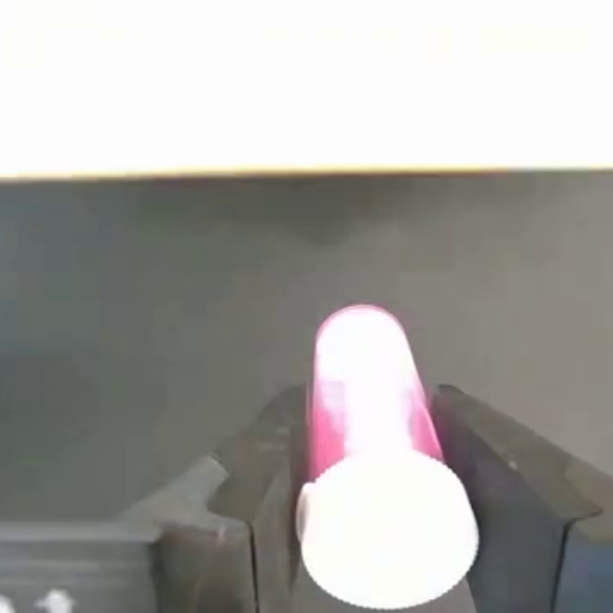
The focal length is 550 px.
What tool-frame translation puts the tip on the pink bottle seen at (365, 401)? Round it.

0 centimeters left, 1 centimeter up, 1 centimeter back.

